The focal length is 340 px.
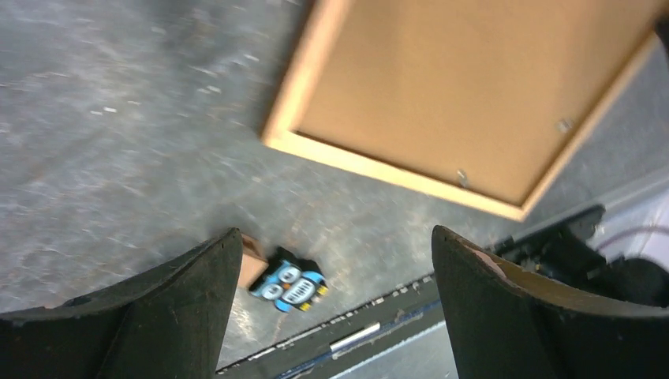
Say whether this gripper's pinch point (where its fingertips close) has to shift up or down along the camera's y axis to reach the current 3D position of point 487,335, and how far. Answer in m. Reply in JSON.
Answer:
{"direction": "down", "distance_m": 0.021}

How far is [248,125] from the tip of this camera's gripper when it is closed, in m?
0.127

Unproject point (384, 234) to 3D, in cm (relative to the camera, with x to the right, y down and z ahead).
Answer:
(4.7, 4.6, 35.7)

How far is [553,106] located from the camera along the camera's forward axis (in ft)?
1.122

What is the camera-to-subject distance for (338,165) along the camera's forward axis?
0.270 m

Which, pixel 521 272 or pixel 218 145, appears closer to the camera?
pixel 521 272

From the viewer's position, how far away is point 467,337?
0.107 metres

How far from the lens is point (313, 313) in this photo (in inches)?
14.95

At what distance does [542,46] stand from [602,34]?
0.074m

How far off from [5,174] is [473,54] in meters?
0.328

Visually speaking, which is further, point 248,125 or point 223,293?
point 248,125

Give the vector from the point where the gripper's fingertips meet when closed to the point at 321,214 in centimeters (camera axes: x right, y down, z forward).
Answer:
(-1.5, 0.3, 15.9)

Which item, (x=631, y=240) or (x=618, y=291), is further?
(x=631, y=240)

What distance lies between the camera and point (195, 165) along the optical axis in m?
0.239

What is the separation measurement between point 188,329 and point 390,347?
44.4cm

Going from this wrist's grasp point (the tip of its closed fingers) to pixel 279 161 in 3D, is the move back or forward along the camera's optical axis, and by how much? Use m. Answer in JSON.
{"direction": "forward", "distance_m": 0.115}

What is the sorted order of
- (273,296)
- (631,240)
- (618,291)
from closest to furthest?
(273,296) → (618,291) → (631,240)

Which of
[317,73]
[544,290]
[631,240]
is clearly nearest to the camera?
[544,290]

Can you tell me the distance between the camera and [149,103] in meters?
0.207

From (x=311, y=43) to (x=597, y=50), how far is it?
29.2 cm

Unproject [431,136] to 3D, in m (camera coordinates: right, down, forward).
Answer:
(0.081, -0.047, 0.301)

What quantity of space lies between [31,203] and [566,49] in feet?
1.425

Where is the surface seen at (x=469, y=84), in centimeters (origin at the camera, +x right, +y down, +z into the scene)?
(11.0, -9.0, 28.7)

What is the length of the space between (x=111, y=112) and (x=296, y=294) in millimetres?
212

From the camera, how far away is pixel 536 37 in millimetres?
290

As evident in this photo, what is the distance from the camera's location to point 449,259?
123 millimetres

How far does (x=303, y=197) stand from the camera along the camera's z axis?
291mm
